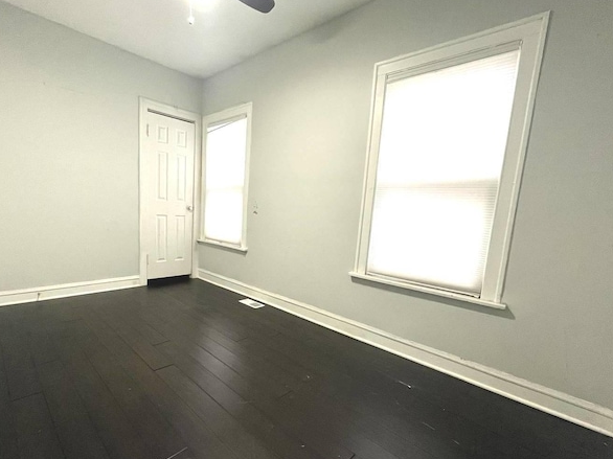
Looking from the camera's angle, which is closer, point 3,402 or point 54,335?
point 3,402

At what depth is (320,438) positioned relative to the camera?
1179mm

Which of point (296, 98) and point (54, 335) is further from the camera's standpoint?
point (296, 98)

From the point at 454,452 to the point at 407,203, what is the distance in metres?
1.44

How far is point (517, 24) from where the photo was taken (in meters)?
1.46

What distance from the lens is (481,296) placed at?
1.63 metres

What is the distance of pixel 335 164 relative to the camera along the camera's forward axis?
89.5 inches

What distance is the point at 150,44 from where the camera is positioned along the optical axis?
2752 mm

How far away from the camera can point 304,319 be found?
2502mm

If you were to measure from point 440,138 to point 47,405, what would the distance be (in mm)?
2737

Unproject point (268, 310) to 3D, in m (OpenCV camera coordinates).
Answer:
(-0.40, 0.85, 2.69)

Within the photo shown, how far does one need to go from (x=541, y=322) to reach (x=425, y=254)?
716 mm

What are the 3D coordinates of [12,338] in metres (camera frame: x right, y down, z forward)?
(-2.14, 0.79, 1.85)

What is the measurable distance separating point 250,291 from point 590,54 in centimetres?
321

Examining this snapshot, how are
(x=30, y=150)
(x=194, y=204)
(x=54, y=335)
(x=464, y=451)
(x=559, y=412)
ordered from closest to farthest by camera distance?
(x=464, y=451) → (x=559, y=412) → (x=54, y=335) → (x=30, y=150) → (x=194, y=204)

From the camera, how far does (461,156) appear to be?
170cm

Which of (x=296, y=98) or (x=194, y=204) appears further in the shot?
(x=194, y=204)

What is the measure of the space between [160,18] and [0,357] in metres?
2.90

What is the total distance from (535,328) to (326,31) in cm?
273

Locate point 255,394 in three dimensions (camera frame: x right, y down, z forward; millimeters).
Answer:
(-286, 934, 1441)

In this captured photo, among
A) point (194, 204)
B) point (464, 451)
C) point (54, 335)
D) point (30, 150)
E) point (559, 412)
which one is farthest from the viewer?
point (194, 204)

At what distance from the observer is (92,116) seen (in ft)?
9.05

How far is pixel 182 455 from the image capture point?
1.05 meters
